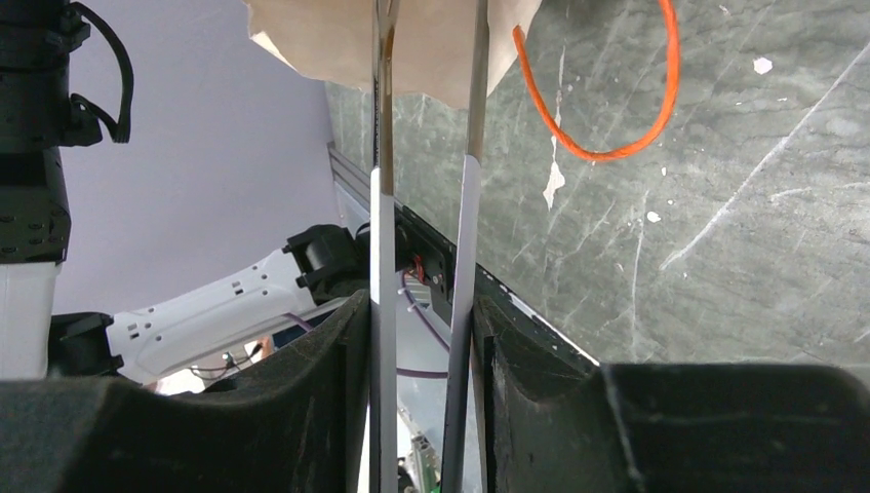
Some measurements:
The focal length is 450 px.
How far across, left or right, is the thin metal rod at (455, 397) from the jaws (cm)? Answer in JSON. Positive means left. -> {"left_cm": -0.9}
